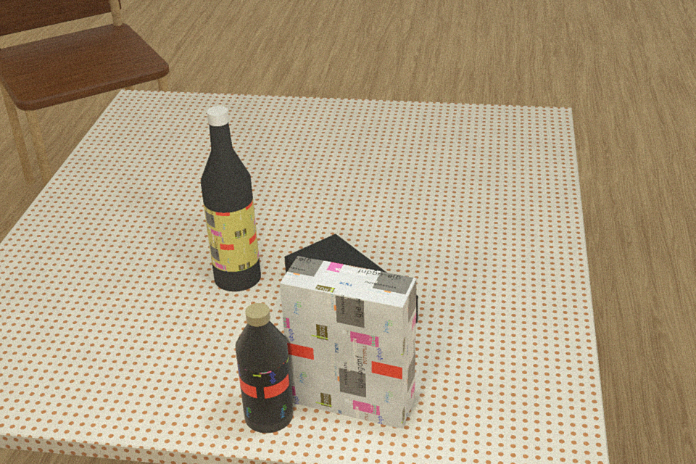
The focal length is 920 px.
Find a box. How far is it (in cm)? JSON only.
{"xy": [350, 339], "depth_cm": 115.5}
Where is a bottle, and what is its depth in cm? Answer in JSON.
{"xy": [264, 373], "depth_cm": 115.4}
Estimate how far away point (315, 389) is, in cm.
122.8
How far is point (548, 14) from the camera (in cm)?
408.9
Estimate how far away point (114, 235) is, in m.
1.60
